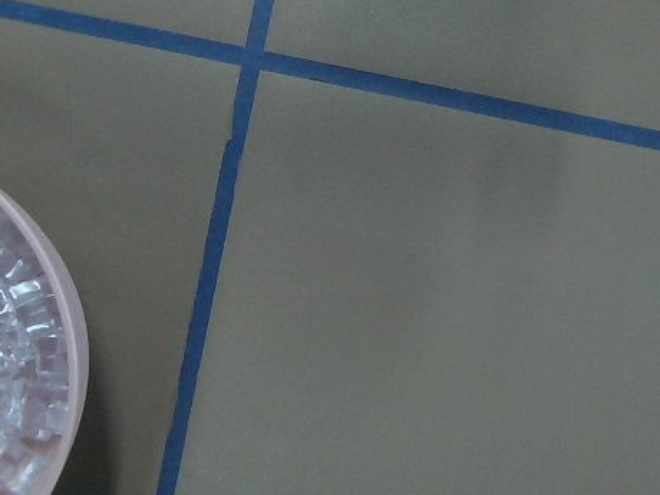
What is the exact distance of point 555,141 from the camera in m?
0.360

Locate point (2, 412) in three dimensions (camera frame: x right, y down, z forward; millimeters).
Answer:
(-151, 76, 298)

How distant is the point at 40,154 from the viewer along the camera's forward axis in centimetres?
34.9

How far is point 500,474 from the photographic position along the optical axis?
1.183ft

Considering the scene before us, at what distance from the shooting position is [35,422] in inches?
11.86

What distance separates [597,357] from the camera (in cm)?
36.2

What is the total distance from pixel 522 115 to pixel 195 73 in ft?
0.575

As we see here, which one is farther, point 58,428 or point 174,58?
point 174,58

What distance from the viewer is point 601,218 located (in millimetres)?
361

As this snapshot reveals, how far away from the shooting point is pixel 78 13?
349 mm

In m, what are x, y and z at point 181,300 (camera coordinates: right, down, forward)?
(-0.080, 0.029, 0.353)

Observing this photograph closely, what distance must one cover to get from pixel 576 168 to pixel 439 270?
0.297 ft

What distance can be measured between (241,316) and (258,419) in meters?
0.057

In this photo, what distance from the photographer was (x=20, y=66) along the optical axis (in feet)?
1.142

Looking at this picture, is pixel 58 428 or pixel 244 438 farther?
pixel 244 438

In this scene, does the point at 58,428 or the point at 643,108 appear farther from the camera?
the point at 643,108

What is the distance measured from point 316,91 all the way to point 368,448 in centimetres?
19.4

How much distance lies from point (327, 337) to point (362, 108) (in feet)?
0.407

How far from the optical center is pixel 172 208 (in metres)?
0.352

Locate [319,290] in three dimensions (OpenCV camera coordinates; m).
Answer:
(-0.006, 0.023, 0.356)

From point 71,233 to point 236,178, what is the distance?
9.3 centimetres
